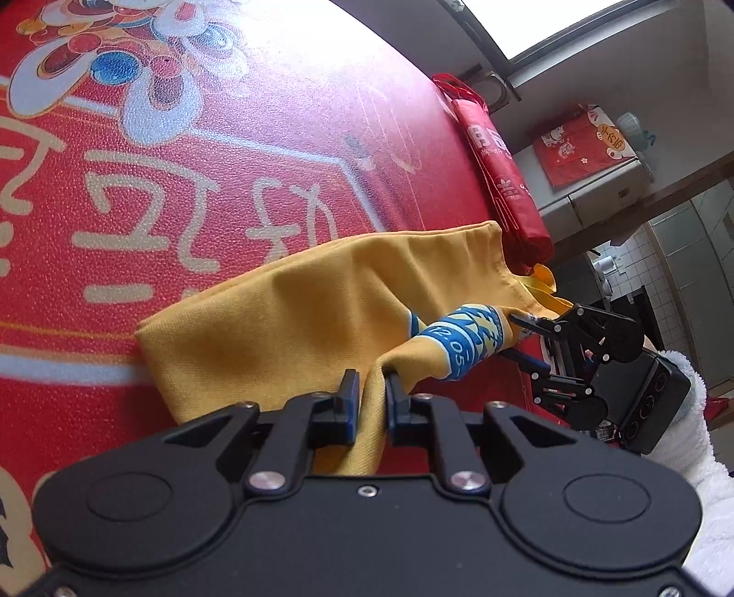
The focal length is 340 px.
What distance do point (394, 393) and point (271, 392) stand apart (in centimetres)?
5.4

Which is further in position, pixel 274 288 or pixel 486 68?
pixel 486 68

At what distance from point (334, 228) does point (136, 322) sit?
142 millimetres

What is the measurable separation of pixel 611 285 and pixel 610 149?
2567 mm

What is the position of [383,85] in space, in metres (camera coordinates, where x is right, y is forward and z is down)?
(0.024, 0.429, -0.311)

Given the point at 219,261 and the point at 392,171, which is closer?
the point at 219,261

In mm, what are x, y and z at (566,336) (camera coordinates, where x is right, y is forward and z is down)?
(199, 299, 37)

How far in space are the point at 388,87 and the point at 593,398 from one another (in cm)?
49.0

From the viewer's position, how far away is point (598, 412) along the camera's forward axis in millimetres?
291

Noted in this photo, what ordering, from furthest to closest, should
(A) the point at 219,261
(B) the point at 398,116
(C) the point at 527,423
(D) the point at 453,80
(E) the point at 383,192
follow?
(D) the point at 453,80 > (B) the point at 398,116 > (E) the point at 383,192 > (A) the point at 219,261 > (C) the point at 527,423

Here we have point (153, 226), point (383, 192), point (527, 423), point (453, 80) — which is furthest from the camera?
point (453, 80)

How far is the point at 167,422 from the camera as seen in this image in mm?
106

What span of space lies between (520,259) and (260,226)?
1.568 ft

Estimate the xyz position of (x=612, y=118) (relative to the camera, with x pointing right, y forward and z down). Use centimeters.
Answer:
(164.6, 161.4, -121.1)

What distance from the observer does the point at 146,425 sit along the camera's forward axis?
0.327 ft

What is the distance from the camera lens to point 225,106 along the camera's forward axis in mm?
189

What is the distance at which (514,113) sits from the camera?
176.2cm

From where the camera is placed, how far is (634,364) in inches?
10.52

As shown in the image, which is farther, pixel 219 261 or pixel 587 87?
pixel 587 87

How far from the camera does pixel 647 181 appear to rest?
1.489 meters

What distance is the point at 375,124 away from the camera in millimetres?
346

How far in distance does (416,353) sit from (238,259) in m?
0.099

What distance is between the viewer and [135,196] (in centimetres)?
12.6
